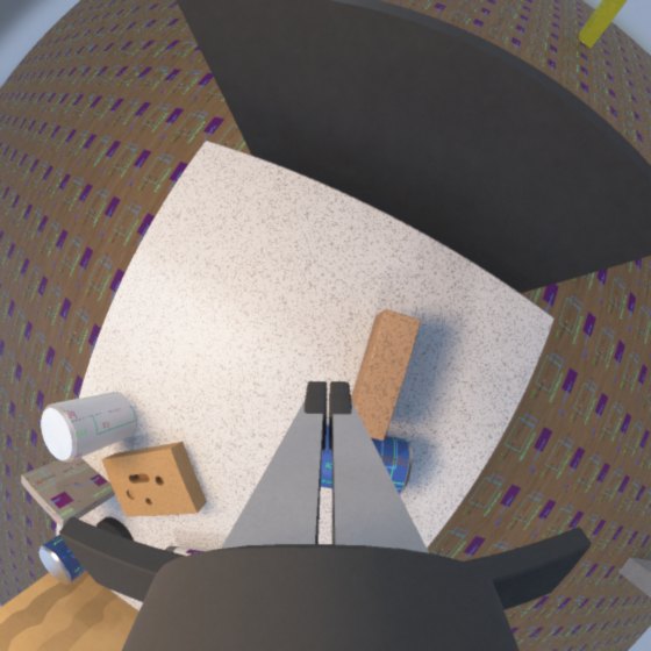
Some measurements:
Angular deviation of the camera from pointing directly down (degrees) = 4
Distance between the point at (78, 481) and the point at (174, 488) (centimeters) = 17.0
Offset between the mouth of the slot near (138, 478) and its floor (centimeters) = 2.0
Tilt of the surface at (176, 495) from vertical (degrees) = 90
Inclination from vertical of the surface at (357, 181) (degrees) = 0
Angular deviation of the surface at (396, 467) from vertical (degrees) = 68
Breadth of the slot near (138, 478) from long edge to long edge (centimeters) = 1.2
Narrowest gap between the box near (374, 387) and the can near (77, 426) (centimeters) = 27.4
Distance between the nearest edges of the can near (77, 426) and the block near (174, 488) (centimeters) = 1.9
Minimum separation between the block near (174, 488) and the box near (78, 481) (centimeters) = 2.6
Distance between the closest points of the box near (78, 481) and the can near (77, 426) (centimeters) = 8.7
